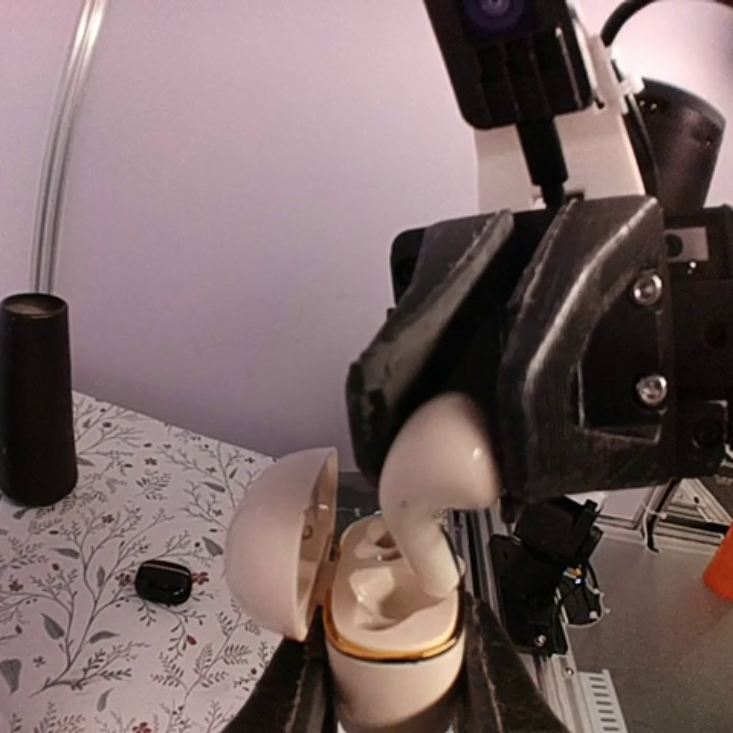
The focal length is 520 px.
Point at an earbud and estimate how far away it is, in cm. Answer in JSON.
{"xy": [440, 466], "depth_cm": 5.8}
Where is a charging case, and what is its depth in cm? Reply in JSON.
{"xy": [396, 645], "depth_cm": 6.5}
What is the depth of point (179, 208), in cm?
66.0
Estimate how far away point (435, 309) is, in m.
0.077
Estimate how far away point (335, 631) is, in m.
0.068
